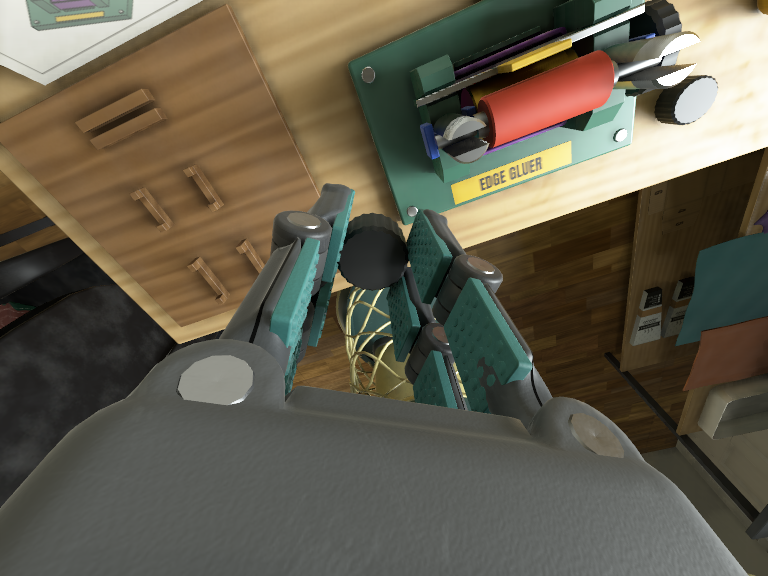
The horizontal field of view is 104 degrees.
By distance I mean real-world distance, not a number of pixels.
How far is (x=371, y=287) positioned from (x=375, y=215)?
0.03 m

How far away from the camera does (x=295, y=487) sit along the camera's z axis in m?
0.03

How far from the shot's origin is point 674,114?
0.23 m

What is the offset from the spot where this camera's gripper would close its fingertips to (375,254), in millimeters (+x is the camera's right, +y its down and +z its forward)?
(1, -6, 2)

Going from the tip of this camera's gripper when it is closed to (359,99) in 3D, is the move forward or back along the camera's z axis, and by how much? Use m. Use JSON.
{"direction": "forward", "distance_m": 0.095}

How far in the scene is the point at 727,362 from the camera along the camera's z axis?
94.6 centimetres

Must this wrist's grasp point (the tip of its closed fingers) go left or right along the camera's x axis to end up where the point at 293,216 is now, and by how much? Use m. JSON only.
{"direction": "left", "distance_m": 0.020}

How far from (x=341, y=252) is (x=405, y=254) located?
0.03 m

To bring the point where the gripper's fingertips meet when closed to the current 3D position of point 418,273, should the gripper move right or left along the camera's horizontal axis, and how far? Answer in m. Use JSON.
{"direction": "right", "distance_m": 0.018}

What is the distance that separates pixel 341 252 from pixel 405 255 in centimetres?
2.8

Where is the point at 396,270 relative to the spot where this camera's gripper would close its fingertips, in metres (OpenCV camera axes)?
(0.010, 0.001, 0.007)

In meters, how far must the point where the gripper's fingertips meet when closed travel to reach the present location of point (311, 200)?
0.16

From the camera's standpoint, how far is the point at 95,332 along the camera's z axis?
0.47 metres

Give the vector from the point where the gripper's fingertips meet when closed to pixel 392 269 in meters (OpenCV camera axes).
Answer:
(0.009, 0.001, 0.006)

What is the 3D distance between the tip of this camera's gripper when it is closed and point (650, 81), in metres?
0.17

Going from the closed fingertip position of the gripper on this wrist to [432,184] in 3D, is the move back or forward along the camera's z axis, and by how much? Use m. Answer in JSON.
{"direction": "forward", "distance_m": 0.129}

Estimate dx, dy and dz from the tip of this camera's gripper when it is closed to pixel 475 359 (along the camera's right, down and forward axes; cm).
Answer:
(2.8, 2.7, -5.4)

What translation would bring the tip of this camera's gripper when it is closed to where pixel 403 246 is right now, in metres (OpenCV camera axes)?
(0.013, -0.009, 0.001)

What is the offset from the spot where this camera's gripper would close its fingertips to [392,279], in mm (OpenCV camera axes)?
(9, 5, 9)

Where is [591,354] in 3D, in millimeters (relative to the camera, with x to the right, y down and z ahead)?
(1077, 345, 1561)
